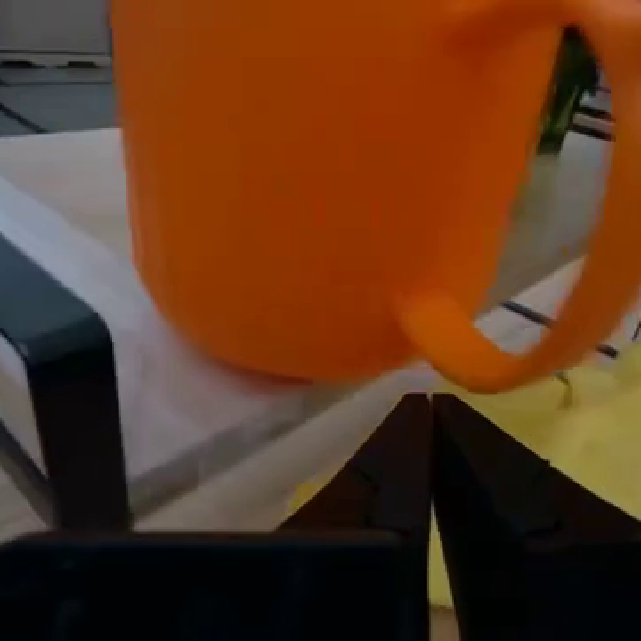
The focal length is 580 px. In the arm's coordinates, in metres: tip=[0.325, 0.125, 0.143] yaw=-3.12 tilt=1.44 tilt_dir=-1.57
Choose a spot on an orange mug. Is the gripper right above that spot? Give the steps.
Orange mug: at (330, 116)
Where the gripper would land: (439, 427)
Gap right in the picture ≈ -0.027 m
Gap up in the picture ≈ 0.004 m
Picture right, in the arm's axes = (cos(yaw), sin(yaw)) = (cos(-3.12), sin(-3.12)) = (-1.000, -0.022)
Picture up, in the arm's axes = (-sin(yaw), cos(yaw)) = (0.022, -1.000)
Move = gap right · picture right + gap up · picture up = -0.027 · (-1.000, -0.022) + 0.004 · (0.022, -1.000) = (0.027, -0.003) m
Goal = tip + move = (0.325, 0.125) + (0.027, -0.003) = (0.352, 0.122) m
Length of the move = √(0.027² + (-0.003)²) = 0.027 m
Lined up (within 0.02 m)? 0.027 ≥ 0.02, so no
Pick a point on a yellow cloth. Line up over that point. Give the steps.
Yellow cloth: at (602, 424)
Where the gripper would land: (439, 427)
Gap right in the picture ≈ 0.125 m
Gap up in the picture ≈ 0.162 m
Picture right, in the arm's axes = (cos(yaw), sin(yaw)) = (cos(-3.12), sin(-3.12)) = (-1.000, -0.022)
Picture up, in the arm's axes = (-sin(yaw), cos(yaw)) = (0.022, -1.000)
Move = gap right · picture right + gap up · picture up = 0.125 · (-1.000, -0.022) + 0.162 · (0.022, -1.000) = (-0.121, -0.165) m
Goal = tip + move = (0.325, 0.125) + (-0.121, -0.165) = (0.204, -0.040) m
Length of the move = √((-0.121)² + (-0.165)²) = 0.205 m
Lined up before the move (within 0.02 m)? 0.205 ≥ 0.02, so no
